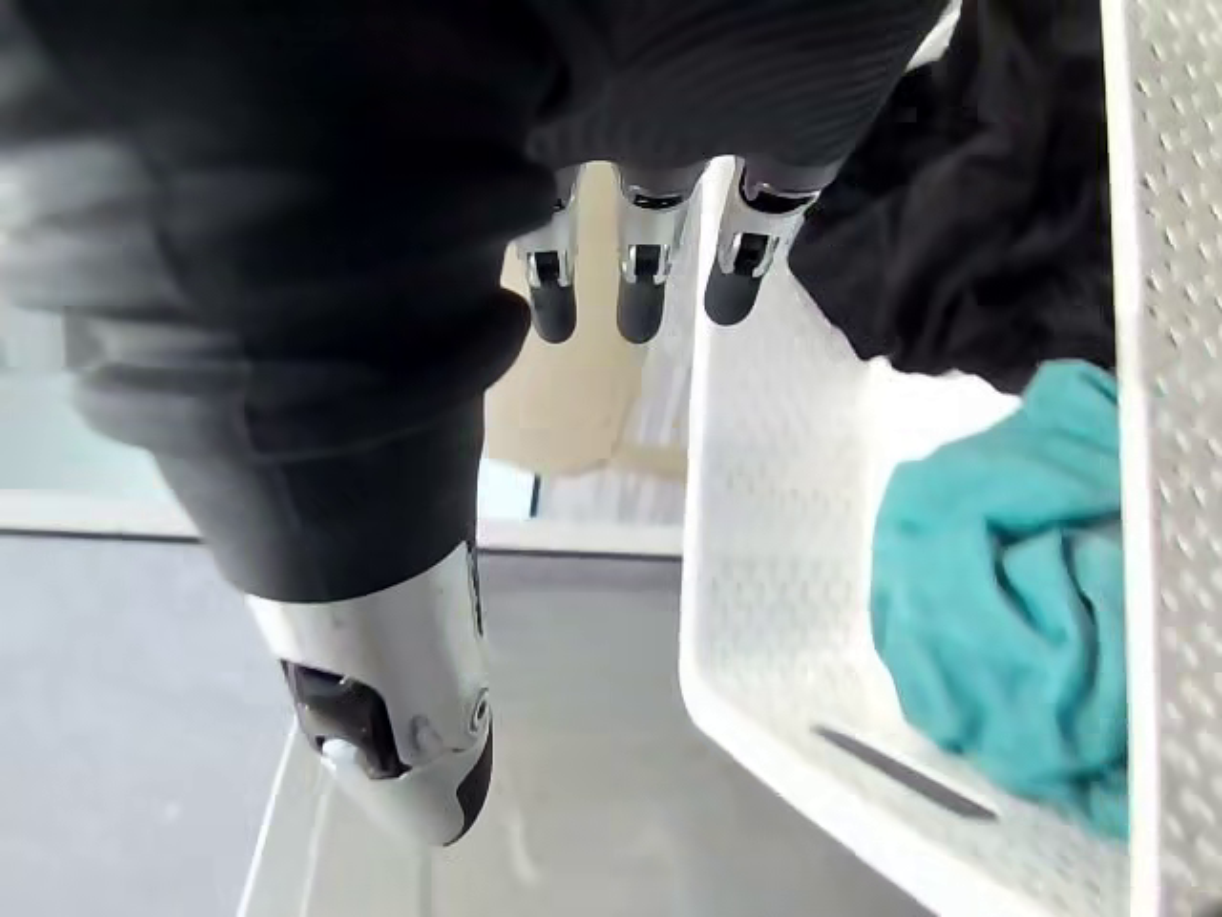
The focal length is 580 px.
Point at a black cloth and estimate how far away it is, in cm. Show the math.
Pixel: (957, 247)
Edge pixels: (943, 59), (955, 370)
Apparent size = sqrt((955 - 943)^2 + (370 - 59)^2) = 311 px
Real size: about 14.0 cm
Distance from the camera = focal length * real size / apparent size = 580 * 14.0 / 311 = 26.1 cm
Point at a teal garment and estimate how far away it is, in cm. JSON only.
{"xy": [999, 554], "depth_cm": 21.5}
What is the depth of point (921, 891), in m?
0.207
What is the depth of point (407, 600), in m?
0.071
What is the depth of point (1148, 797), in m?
0.137
